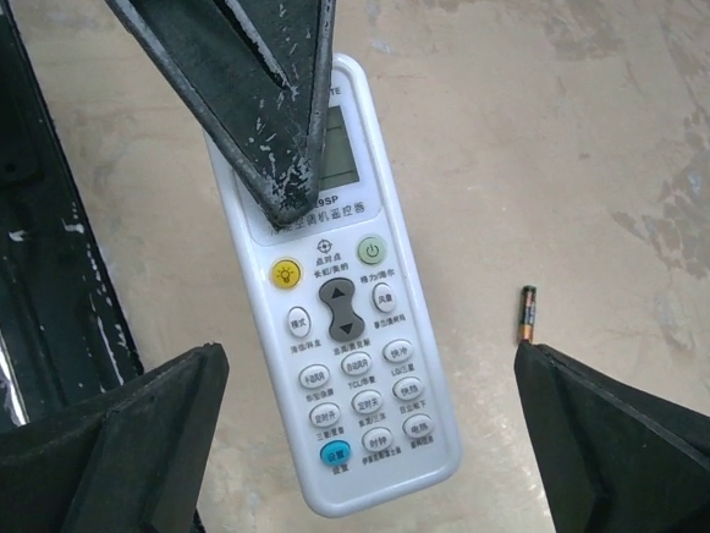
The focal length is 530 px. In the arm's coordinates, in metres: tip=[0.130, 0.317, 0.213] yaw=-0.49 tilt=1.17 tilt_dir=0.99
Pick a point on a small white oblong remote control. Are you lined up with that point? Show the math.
Small white oblong remote control: at (344, 325)
Spot straight below the gripper: (368, 342)
Gap right in the picture ≈ -0.007 m
Gap up in the picture ≈ 0.004 m
Picture right, in the arm's axes = (cos(yaw), sin(yaw)) = (cos(-0.49), sin(-0.49)) = (0.882, -0.471)
Picture up, in the arm's axes = (-sin(yaw), cos(yaw)) = (0.471, 0.882)
Move = gap right × picture right + gap up × picture up = -0.007 × (0.882, -0.471) + 0.004 × (0.471, 0.882) = (-0.004, 0.007) m
New position = tip + move = (0.130, 0.317) + (-0.004, 0.007) = (0.126, 0.324) m
Distance to move = √((-0.004)² + 0.007²) = 0.008 m
Lined up (within 0.02 m)? 0.008 < 0.02, so yes
